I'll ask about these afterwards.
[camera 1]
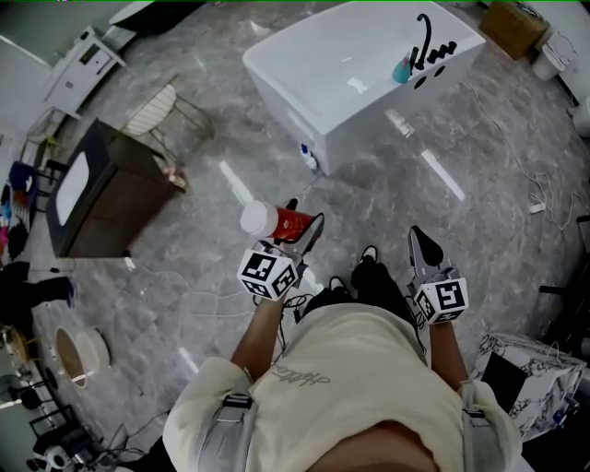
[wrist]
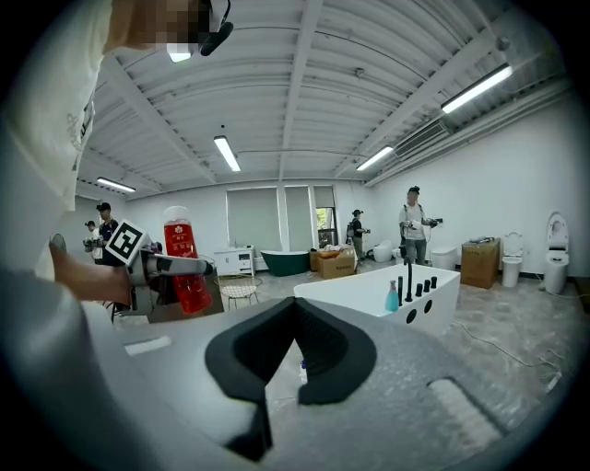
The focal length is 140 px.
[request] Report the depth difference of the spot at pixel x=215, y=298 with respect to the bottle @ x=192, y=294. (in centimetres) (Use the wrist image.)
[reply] 109
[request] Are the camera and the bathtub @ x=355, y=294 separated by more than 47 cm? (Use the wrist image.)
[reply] Yes.
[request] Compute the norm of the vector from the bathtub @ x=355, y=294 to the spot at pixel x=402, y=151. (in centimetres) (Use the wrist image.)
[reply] 313
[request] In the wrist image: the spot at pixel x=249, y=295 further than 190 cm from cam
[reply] No.
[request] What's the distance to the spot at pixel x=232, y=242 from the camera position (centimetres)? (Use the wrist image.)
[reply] 381
